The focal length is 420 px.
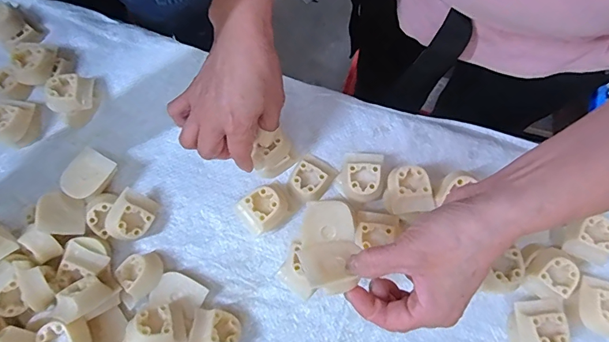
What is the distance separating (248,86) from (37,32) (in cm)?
29.4

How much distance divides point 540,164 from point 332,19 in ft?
3.615

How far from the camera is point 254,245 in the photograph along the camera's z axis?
0.410 m

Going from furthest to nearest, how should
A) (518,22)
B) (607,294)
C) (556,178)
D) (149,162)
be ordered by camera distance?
1. (149,162)
2. (607,294)
3. (518,22)
4. (556,178)

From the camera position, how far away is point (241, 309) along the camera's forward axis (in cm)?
39.5

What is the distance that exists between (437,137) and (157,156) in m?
0.288

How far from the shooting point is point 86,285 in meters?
0.364

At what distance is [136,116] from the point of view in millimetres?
445

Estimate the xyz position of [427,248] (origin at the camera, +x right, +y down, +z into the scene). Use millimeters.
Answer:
(74, 47, 255)

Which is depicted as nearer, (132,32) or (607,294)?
(607,294)

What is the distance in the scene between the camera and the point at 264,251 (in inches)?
16.10

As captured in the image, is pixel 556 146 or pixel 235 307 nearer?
pixel 556 146

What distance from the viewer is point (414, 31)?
42.0 cm

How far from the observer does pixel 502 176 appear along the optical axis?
27.3cm

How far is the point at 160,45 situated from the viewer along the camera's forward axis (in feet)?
1.525

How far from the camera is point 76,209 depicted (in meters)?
0.397

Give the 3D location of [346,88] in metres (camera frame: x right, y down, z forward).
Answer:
(0.111, -0.215, 1.095)

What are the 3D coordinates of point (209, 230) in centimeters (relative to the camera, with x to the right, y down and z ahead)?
(-9.3, 5.9, 41.5)

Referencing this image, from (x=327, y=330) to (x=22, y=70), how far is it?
0.391m

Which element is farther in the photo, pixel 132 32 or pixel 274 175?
pixel 132 32

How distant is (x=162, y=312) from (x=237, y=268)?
0.076 metres

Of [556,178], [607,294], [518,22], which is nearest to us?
[556,178]

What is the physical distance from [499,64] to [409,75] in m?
0.087
